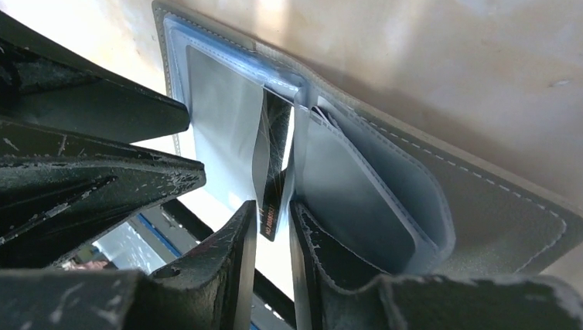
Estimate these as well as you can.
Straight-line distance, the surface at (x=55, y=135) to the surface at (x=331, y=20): 85 millimeters.
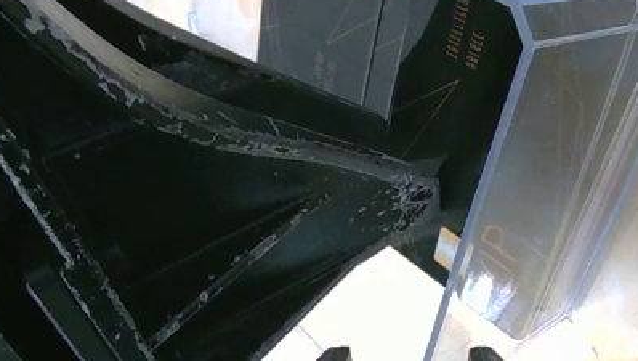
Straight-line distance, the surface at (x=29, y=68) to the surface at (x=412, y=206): 87 millimeters.
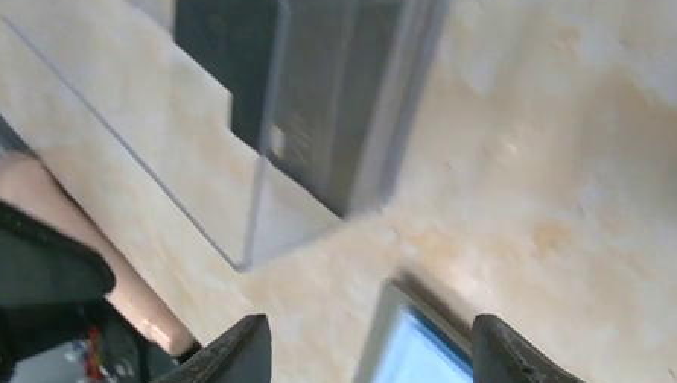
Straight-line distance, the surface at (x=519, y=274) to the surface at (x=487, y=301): 19 millimeters.
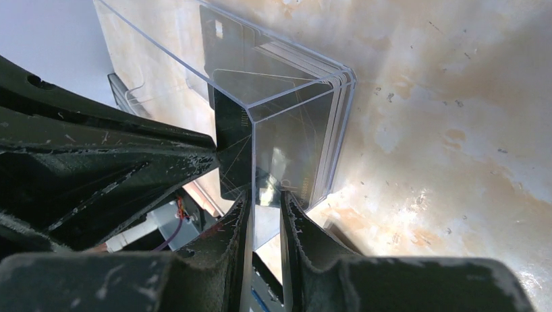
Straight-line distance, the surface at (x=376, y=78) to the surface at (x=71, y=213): 149 millimeters.
